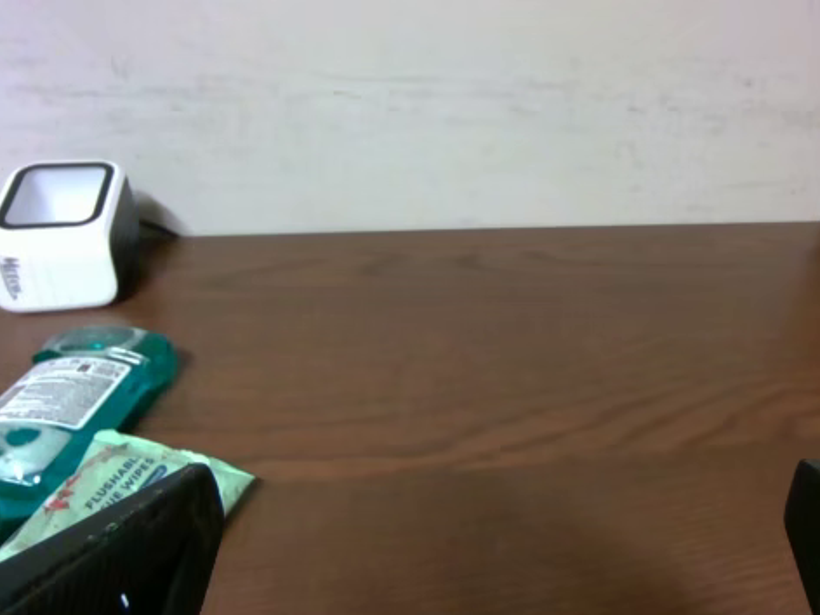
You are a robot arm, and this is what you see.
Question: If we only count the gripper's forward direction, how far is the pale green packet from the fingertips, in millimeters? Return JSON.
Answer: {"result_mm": 145}

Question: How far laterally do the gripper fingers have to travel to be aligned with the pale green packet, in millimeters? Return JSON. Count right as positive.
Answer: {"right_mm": -181}

